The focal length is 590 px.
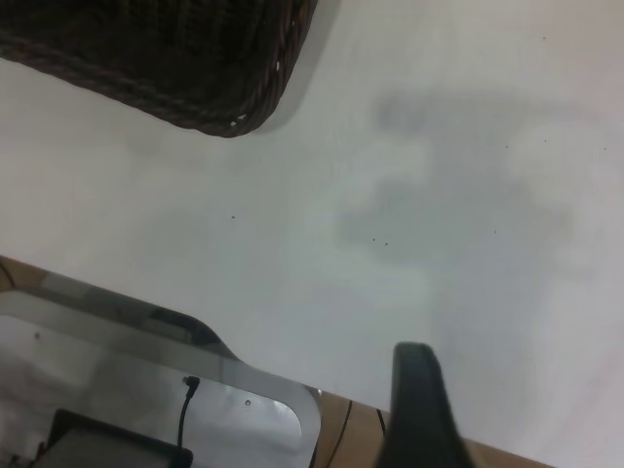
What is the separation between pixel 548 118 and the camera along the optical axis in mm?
417

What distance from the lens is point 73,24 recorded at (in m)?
0.38

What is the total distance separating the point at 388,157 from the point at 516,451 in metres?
0.25

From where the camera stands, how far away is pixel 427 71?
41.8 centimetres

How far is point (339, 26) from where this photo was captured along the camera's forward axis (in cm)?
41.8

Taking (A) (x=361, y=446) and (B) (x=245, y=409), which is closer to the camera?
(B) (x=245, y=409)

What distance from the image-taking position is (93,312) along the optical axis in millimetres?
840

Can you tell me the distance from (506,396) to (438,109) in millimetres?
222

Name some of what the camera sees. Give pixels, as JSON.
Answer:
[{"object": "cable", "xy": [183, 413]}]

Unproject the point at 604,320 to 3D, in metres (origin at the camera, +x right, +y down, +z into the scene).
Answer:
(0.218, 0.060, 0.438)

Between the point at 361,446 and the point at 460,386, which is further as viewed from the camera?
the point at 361,446

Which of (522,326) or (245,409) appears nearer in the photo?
(522,326)

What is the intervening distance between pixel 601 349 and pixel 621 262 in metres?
0.07

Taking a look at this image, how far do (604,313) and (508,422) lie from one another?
109mm

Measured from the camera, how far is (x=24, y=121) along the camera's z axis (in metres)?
0.45

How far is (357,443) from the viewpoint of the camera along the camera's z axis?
1143 millimetres

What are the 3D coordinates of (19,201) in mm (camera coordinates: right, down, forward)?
(-222, -29, 461)

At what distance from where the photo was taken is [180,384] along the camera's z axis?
797 millimetres
